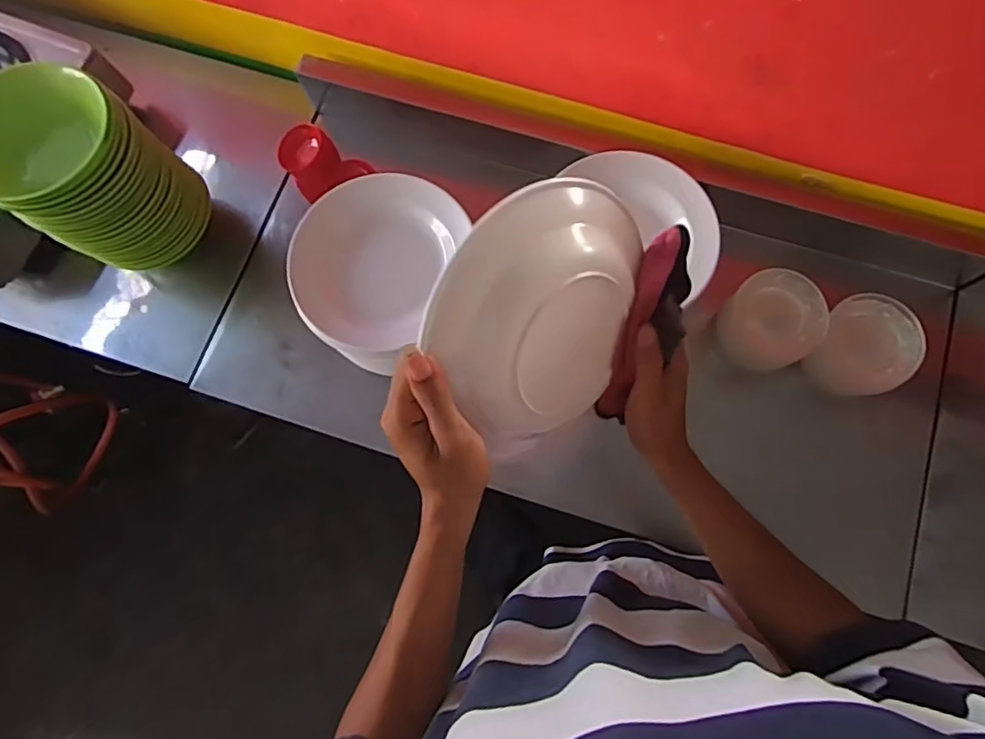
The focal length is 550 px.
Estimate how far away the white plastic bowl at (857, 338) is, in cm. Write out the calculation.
Endpoints: (803, 360), (924, 360)
Real size ≈ 16.1 cm
Size in pixels = 924 − 803 = 121 px
Distance from the camera = focal length × real size / size in pixels = 550 × 16.1 / 121 = 73.2 cm
